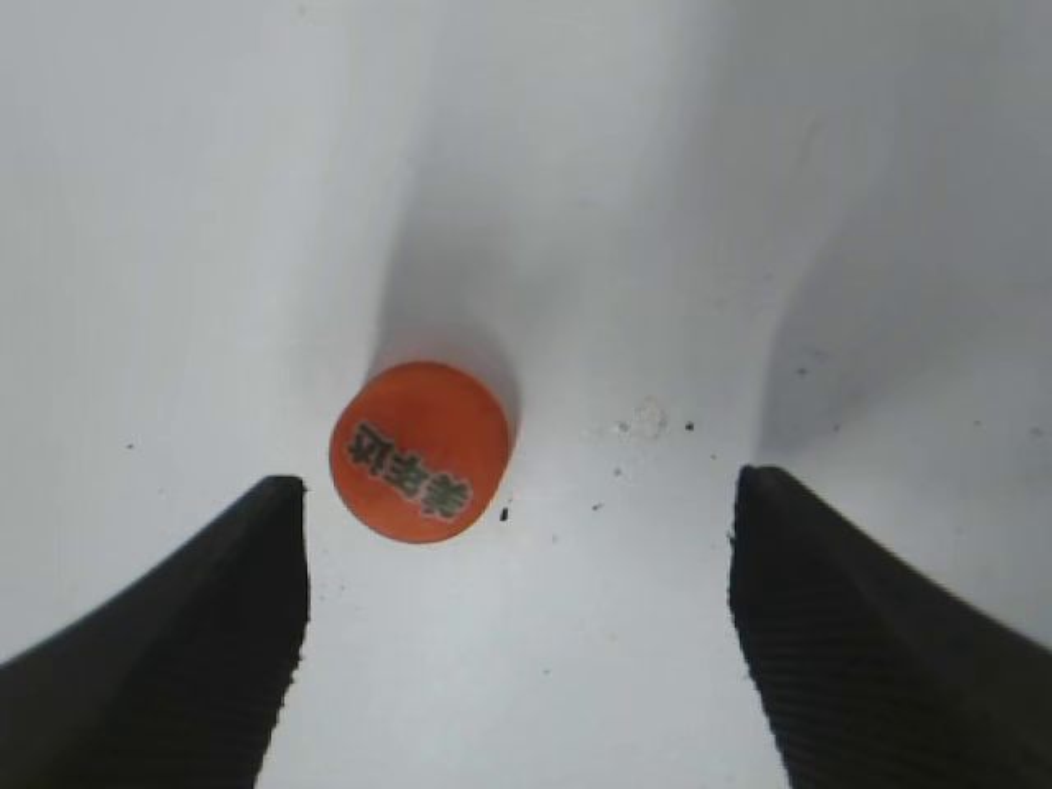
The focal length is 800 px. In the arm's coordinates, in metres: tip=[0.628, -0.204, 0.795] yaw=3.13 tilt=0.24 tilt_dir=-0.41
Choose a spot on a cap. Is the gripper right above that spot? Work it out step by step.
Cap: pixel (419, 449)
Where the gripper would land: (536, 497)
Gap right in the image ≈ -0.016 m
Gap up in the image ≈ 0.012 m
Image right, in the arm's axes = (cos(yaw), sin(yaw)) = (cos(3.13), sin(3.13)) = (-1.000, 0.012)
Image up, in the arm's axes = (-sin(yaw), cos(yaw)) = (-0.012, -1.000)
Move = gap right · image right + gap up · image up = -0.016 · (-1.000, 0.012) + 0.012 · (-0.012, -1.000) = (0.016, -0.012) m
Goal = tip + move = (0.628, -0.204) + (0.016, -0.012) = (0.644, -0.216) m
Distance to move = √(0.016² + (-0.012)²) = 0.02000 m
Lined up (within 0.02 m)? 0.02000 ≥ 0.02, so no
